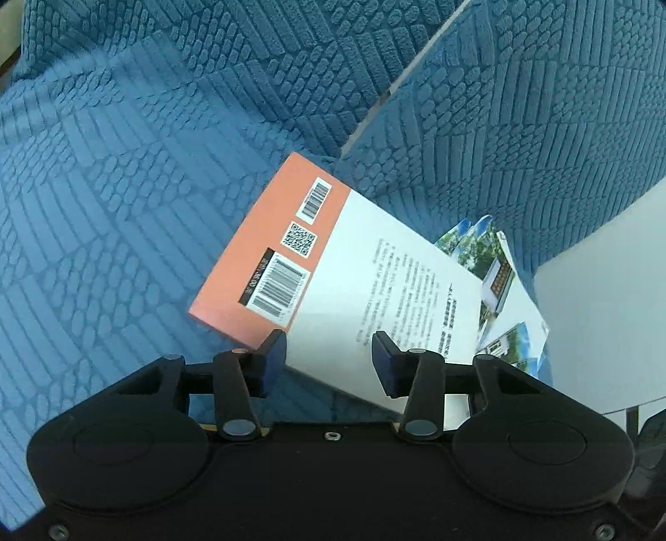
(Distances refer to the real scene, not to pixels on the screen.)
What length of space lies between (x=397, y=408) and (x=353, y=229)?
0.430 feet

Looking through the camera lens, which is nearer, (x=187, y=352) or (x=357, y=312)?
(x=187, y=352)

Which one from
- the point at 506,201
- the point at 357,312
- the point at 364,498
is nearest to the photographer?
the point at 364,498

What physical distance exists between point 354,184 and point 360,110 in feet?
0.202

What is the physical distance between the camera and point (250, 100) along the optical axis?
0.228m

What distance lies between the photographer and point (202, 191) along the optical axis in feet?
0.655

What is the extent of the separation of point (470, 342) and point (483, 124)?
17.5cm

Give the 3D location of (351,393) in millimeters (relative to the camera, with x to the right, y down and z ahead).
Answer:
(12, 78, 187)

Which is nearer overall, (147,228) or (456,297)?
(147,228)

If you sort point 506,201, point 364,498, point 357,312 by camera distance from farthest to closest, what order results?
point 506,201 > point 357,312 > point 364,498

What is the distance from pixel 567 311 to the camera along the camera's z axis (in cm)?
42.9

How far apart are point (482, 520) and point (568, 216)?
398mm

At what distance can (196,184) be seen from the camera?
0.199 meters

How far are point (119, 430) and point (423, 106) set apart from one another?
8.77 inches

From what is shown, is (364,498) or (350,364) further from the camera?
(350,364)

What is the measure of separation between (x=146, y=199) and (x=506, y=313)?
35.8cm

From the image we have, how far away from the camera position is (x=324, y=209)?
0.226 metres

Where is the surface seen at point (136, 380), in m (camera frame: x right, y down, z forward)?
(-0.058, 0.033, 0.076)

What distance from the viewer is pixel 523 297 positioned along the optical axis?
1.142 ft

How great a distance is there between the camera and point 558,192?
10.76 inches

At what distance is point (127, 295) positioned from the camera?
152 mm

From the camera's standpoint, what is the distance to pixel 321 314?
0.635 ft

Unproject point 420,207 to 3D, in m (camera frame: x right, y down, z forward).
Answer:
(0.080, -0.055, 0.281)
